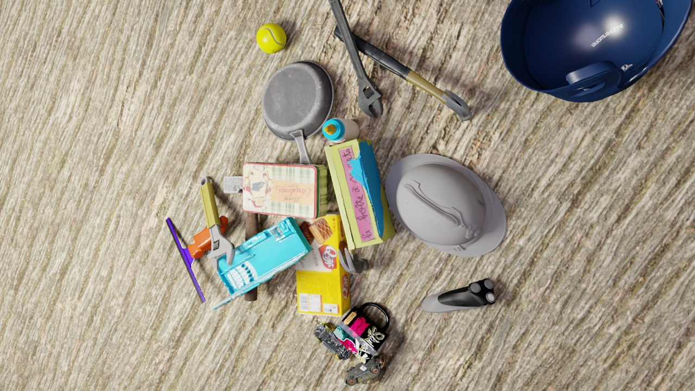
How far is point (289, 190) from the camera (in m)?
1.054
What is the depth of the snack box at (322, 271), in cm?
112.8
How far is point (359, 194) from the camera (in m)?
1.010
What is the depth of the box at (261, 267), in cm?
107.7
